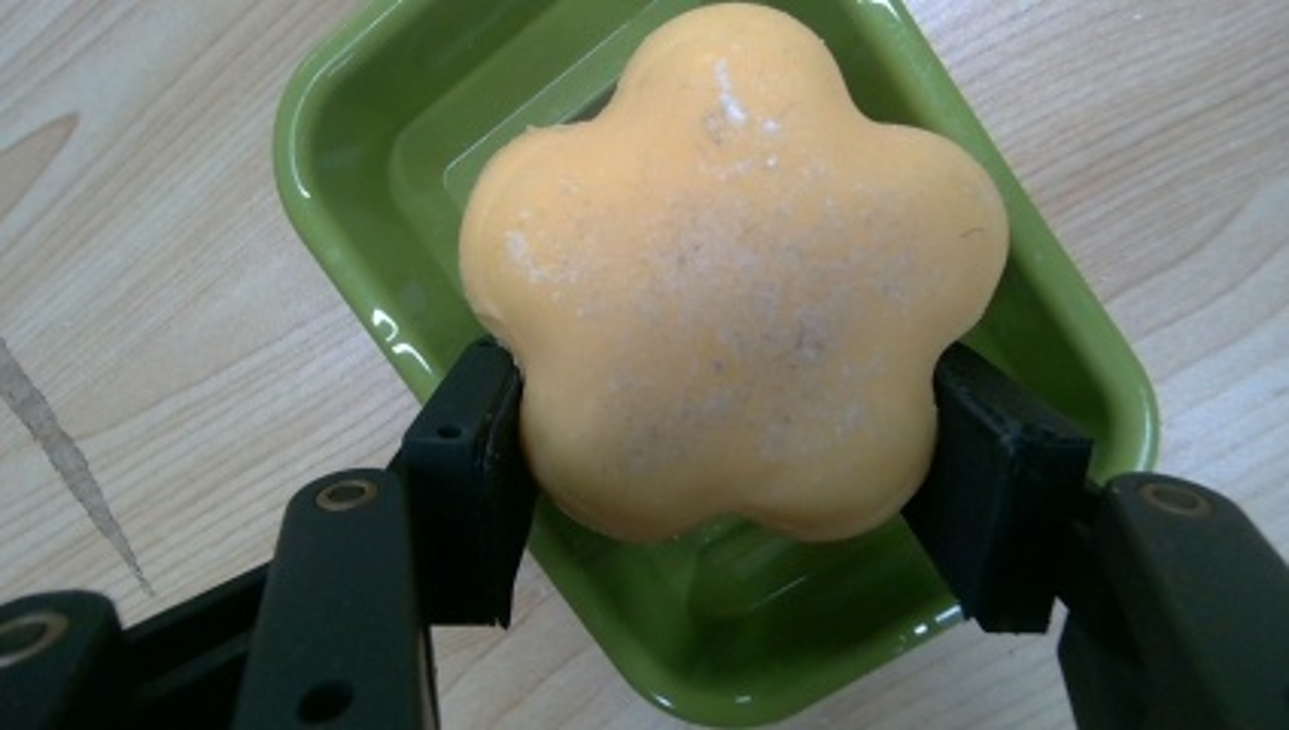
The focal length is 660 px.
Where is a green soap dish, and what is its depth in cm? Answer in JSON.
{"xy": [342, 168], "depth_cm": 10.6}
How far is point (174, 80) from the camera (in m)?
0.139
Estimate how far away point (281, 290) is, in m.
0.143
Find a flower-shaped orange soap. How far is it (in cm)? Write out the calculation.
Pixel: (734, 275)
Edges: (562, 506), (864, 117)
Apparent size = √((864 − 562)² + (506 − 117)²) = 492 px
Physical size ≈ 5.8 cm
Distance from the camera = focal length × physical size / apparent size = 660 × 5.8 / 492 = 7.8 cm
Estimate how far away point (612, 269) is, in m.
0.073
